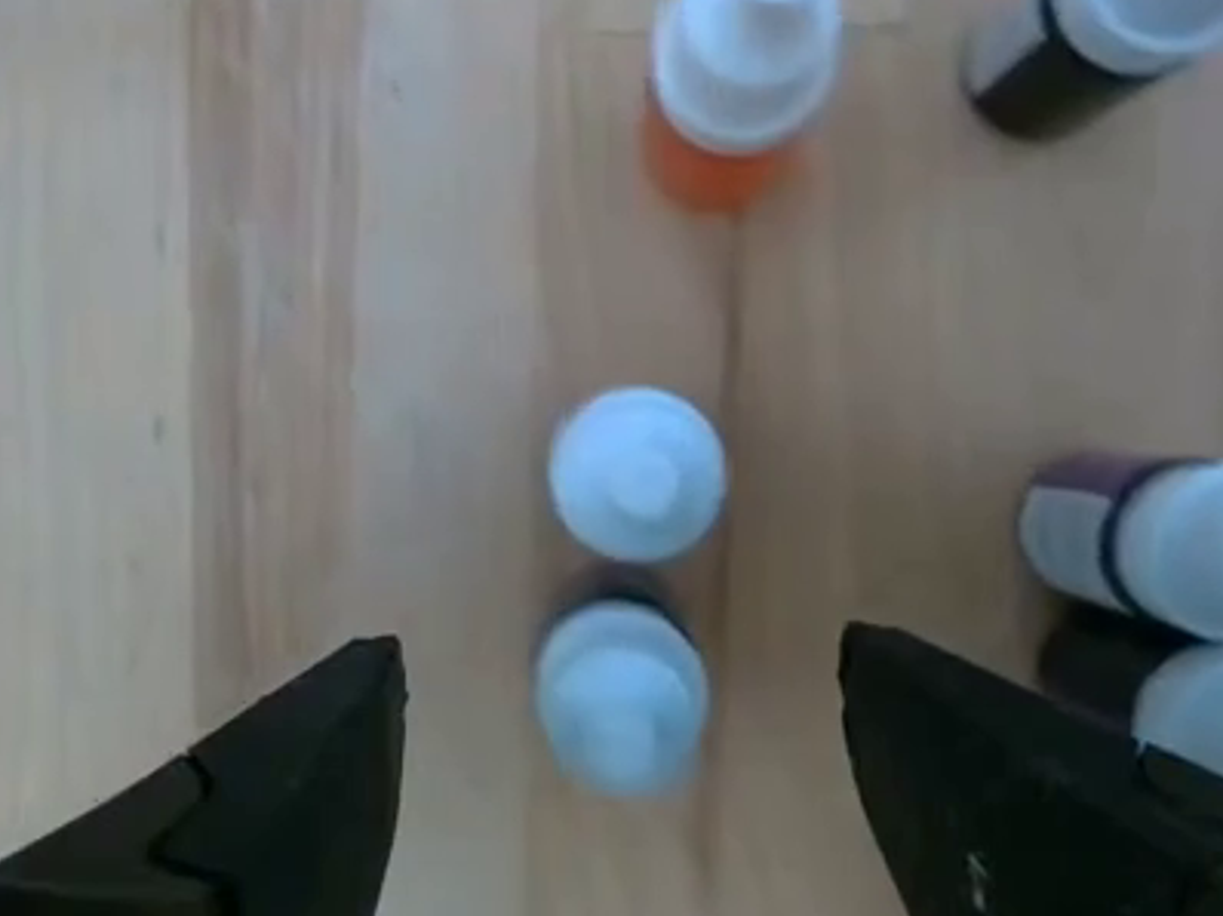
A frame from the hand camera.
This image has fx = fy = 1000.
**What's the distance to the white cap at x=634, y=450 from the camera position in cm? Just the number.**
9.1

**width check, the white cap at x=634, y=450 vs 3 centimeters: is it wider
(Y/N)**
N

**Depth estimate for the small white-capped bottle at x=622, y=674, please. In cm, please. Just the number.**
9.2

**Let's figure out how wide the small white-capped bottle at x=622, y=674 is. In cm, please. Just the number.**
1.6

